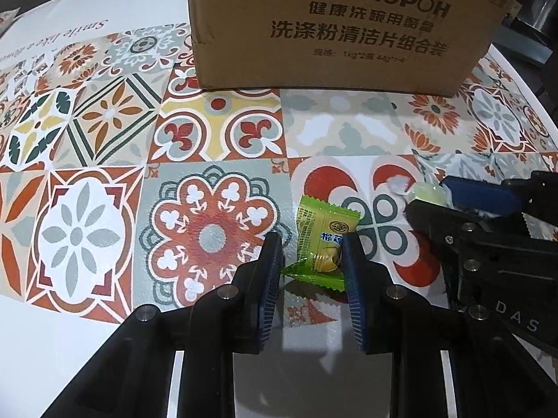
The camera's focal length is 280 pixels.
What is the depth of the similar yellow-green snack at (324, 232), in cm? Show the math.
Actual size ≈ 3.9 cm
Opposite edges: (312, 283), (332, 204)
Size in pixels = sqrt((332 - 312)^2 + (283 - 204)^2) = 81 px
Depth = focal length * actual size / size in pixels = 280 * 3.9 / 81 = 13.5 cm
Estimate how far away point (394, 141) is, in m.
0.193
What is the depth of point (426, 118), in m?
0.215
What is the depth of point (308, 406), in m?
0.096
